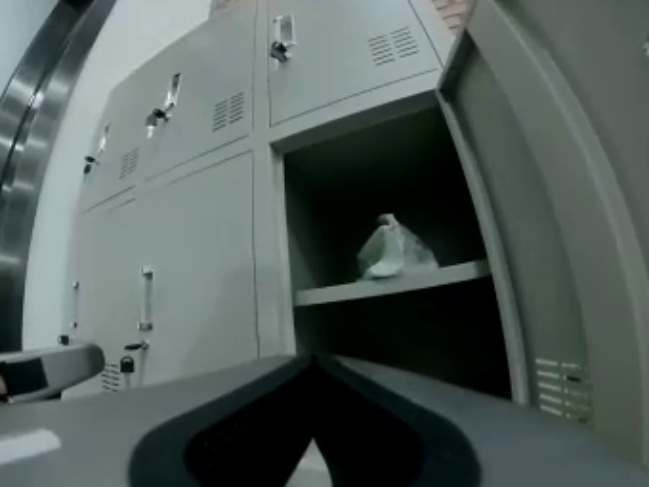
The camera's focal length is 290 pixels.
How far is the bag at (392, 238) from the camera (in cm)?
37.1
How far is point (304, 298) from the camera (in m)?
0.362
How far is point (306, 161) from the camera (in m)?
0.438
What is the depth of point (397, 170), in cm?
47.2
